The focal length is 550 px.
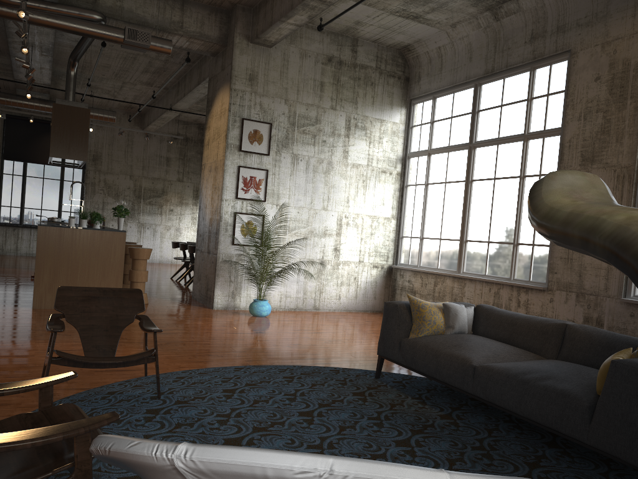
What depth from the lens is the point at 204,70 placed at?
1232 centimetres

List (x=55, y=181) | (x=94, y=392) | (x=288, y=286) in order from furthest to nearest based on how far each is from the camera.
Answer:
(x=55, y=181) → (x=288, y=286) → (x=94, y=392)

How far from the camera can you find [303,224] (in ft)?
33.9

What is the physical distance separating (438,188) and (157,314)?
548 cm

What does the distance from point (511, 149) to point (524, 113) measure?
22.4 inches

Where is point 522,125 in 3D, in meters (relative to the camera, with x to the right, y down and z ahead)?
(3.16, -2.05, 8.57)

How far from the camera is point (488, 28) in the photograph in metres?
9.14

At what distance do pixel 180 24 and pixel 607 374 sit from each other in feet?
28.4

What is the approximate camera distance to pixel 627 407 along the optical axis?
3.19 m

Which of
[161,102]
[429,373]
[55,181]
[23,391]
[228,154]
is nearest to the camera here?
[23,391]

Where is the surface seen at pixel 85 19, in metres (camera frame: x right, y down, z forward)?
(-3.64, -3.71, 8.62)

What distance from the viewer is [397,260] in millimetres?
11301

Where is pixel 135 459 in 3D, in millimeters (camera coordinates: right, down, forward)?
(-357, 393, 1075)

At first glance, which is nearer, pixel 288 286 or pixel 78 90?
pixel 288 286

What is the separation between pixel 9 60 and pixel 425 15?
1096 centimetres

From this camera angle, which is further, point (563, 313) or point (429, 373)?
point (563, 313)

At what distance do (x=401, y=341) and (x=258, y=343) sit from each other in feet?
7.66

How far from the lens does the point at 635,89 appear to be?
6.88 m

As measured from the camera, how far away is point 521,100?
339 inches

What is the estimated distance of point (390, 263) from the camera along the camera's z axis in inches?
444

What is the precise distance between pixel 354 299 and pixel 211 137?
13.6ft

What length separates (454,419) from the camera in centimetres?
456

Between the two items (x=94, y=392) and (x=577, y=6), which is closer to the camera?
(x=94, y=392)
